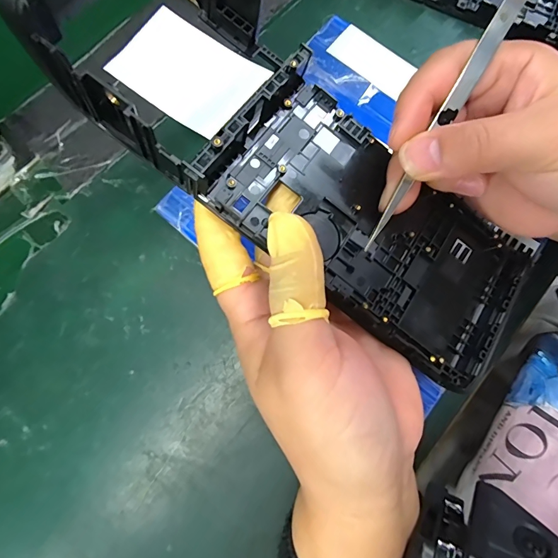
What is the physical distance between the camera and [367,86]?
239 mm

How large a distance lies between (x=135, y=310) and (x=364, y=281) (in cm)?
14.8

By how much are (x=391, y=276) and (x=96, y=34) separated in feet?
0.88

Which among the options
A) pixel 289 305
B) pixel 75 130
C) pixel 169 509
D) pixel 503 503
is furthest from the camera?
pixel 75 130

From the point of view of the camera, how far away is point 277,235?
0.13 meters

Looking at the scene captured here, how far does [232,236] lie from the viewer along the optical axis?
0.15 meters

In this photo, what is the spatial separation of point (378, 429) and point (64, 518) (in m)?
0.20

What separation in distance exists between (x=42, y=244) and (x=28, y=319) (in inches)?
1.82

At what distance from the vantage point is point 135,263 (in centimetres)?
24.3

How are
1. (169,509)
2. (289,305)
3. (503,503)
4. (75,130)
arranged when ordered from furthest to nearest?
(75,130), (169,509), (503,503), (289,305)

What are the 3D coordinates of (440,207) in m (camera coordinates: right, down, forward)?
(0.077, -0.034, 0.169)

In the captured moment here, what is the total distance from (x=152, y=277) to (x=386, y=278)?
0.484 feet

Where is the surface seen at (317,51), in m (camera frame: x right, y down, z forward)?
(0.028, -0.161, 0.246)

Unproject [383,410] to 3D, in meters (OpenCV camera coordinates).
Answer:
(0.035, 0.043, 0.129)

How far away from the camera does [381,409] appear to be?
12.8cm

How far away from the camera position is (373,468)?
0.12 meters

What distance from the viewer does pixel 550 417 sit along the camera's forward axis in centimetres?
19.0

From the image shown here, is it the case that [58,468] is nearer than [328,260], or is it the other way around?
[328,260]

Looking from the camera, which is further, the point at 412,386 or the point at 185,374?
the point at 185,374

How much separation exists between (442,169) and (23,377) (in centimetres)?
25.6

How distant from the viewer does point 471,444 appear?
28.1 centimetres

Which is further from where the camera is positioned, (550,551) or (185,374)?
(185,374)

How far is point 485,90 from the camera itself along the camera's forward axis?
0.456ft
